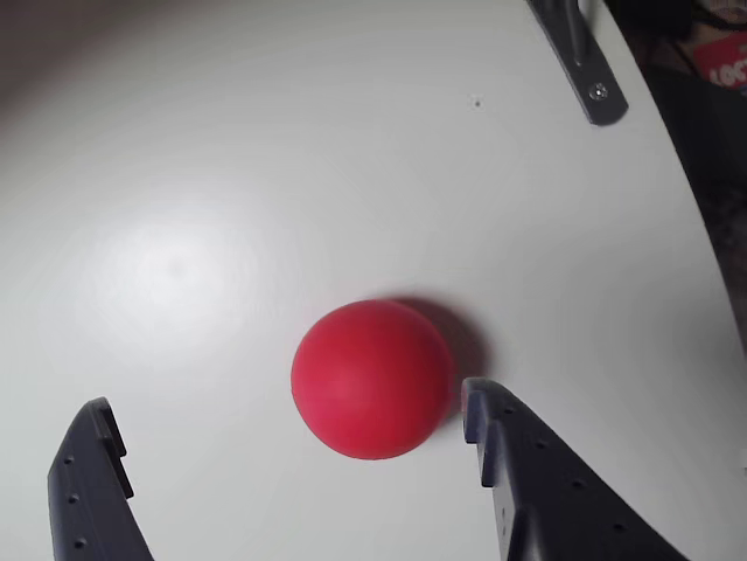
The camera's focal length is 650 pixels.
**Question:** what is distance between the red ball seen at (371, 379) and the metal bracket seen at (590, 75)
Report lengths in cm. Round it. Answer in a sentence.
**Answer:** The distance separating the red ball seen at (371, 379) and the metal bracket seen at (590, 75) is roughly 15 cm.

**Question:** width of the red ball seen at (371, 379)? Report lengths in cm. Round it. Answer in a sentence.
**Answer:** The real width of the red ball seen at (371, 379) is roughly 6 cm.

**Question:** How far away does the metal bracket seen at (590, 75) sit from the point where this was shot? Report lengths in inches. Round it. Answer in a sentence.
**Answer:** The metal bracket seen at (590, 75) lies at roughly 10 in from the camera.

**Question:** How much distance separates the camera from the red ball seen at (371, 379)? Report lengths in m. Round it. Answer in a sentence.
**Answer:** The distance between the lens and the red ball seen at (371, 379) is 0.21 m.

